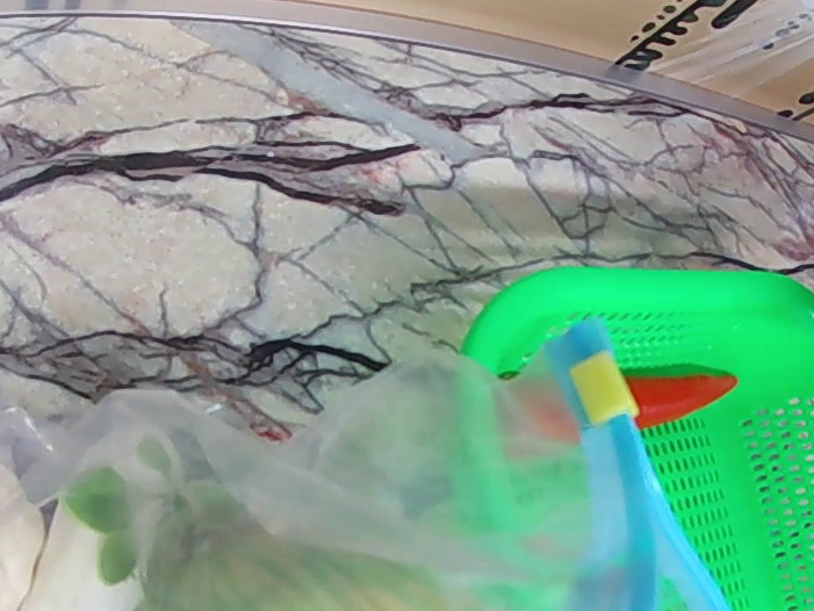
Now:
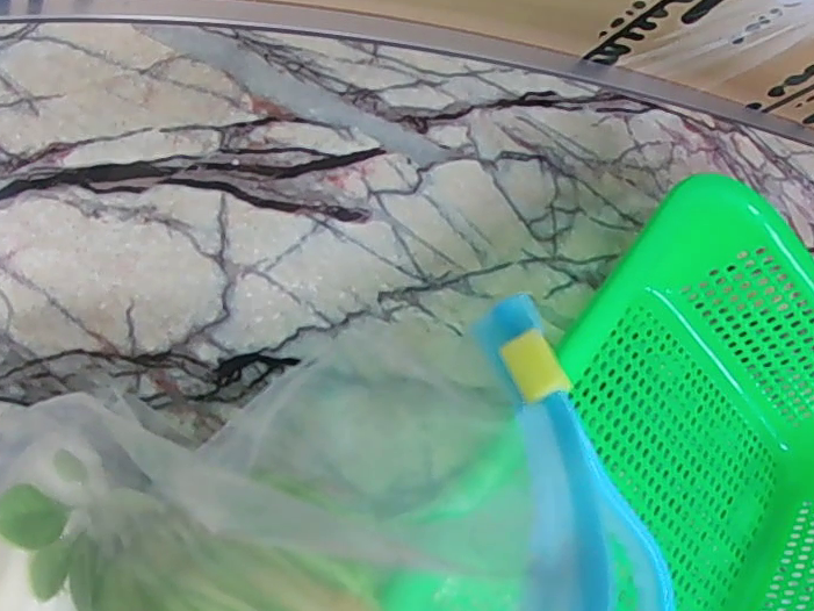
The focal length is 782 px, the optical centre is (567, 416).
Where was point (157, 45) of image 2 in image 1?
[194, 41]
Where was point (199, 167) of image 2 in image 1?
[234, 158]
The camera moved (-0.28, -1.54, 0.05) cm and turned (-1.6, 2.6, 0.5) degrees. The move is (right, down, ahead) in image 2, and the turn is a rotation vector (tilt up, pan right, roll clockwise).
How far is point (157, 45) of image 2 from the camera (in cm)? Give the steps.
Same point in image 1: (194, 41)
Lens distortion: too large to triangulate
Depth by eye ≈ 34.0 cm
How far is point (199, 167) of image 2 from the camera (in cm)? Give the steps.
Same point in image 1: (234, 158)
Lens distortion: too large to triangulate
Depth by eye ≈ 34.6 cm
